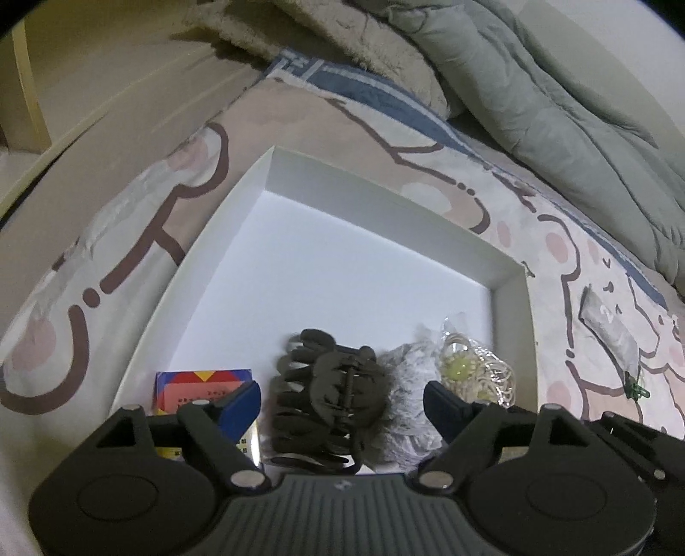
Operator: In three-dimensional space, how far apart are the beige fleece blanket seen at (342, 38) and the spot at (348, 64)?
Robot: 47 mm.
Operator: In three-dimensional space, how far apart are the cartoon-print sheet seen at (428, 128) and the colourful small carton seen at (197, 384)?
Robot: 453 mm.
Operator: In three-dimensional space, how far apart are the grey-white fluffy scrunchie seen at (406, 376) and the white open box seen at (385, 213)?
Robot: 154 mm.
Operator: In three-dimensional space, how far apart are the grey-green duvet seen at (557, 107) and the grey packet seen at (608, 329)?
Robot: 517 mm.
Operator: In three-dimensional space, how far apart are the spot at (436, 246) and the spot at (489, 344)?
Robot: 108 mm.
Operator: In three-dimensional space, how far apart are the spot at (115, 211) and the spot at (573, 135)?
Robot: 785 mm.
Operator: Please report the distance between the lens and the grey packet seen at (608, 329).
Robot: 332 mm.
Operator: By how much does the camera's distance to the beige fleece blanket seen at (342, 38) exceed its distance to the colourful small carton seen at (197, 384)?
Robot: 172 mm.
